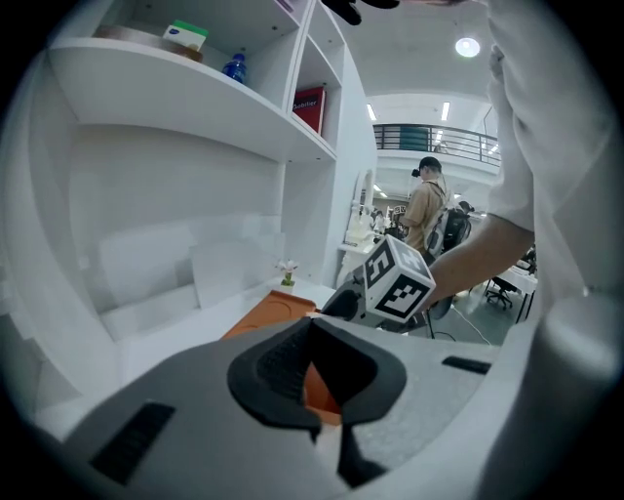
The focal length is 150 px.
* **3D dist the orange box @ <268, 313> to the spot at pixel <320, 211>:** 15.8 inches
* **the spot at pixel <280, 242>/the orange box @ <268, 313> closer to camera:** The orange box @ <268, 313>
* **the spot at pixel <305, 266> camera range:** 25.5 inches
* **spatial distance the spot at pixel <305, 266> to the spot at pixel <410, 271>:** 21.0 inches
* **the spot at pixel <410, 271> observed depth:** 5.3 inches
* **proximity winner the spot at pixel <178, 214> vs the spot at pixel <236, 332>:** The spot at pixel <236, 332>
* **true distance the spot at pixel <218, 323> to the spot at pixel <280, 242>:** 15.9 inches
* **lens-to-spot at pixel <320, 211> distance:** 21.9 inches
